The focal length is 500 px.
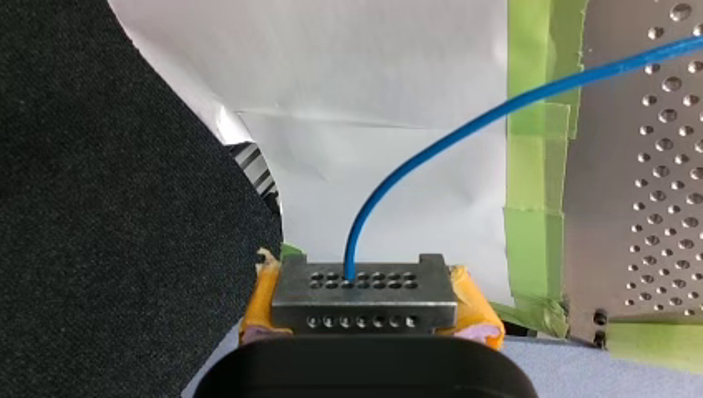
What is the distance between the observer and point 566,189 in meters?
0.352

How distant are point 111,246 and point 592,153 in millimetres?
384

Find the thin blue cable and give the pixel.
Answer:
[433,148]

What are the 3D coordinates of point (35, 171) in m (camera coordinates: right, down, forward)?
(-0.254, -0.033, 0.400)

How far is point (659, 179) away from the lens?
0.316m

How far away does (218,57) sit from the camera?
446mm

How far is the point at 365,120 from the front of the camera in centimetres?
40.6

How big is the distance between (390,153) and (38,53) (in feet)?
0.985

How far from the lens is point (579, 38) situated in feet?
0.926

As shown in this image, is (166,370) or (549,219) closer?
(549,219)

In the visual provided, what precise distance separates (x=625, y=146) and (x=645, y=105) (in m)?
0.030

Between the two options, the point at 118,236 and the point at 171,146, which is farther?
the point at 171,146

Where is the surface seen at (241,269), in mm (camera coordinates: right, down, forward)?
(-121, 60, 535)

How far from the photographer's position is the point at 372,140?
0.415m

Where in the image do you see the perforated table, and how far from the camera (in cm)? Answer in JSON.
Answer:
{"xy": [655, 191], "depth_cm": 32.3}

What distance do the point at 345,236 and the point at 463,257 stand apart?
0.419 ft

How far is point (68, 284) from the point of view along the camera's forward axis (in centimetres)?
40.5

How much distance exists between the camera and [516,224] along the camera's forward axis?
39.4 cm

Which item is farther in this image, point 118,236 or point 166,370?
point 166,370
